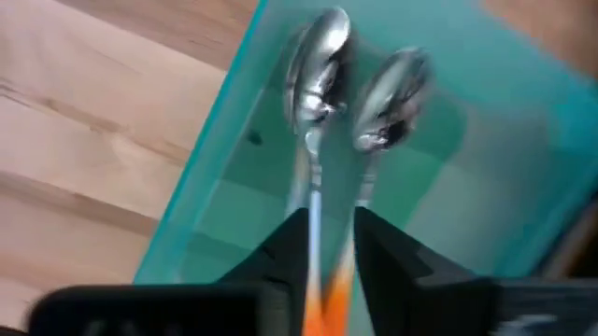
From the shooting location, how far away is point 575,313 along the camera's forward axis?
0.116 ft

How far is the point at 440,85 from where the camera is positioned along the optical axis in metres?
0.16

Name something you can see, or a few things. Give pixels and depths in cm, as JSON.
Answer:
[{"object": "orange-handled spoon", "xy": [319, 56], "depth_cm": 13.9}, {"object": "teal tray", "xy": [439, 187], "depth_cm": 18.0}]

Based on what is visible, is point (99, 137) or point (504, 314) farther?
point (99, 137)

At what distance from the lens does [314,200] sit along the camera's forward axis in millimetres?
170

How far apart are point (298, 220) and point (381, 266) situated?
28 millimetres

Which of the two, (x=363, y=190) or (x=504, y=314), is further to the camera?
(x=363, y=190)

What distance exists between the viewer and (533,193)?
0.609 ft

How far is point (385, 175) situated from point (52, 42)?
0.18 metres

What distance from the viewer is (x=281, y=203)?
0.17 m

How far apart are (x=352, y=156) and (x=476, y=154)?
75 millimetres

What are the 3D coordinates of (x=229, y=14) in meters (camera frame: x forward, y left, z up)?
(0.144, 0.036, 0.074)

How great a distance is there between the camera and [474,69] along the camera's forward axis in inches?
6.36

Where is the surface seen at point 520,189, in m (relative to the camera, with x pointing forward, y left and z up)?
(0.184, -0.133, -0.013)

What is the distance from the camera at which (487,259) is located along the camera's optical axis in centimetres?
19.6

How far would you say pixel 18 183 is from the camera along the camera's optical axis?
156 millimetres

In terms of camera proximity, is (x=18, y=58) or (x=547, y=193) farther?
(x=547, y=193)

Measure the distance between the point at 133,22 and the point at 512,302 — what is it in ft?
0.56
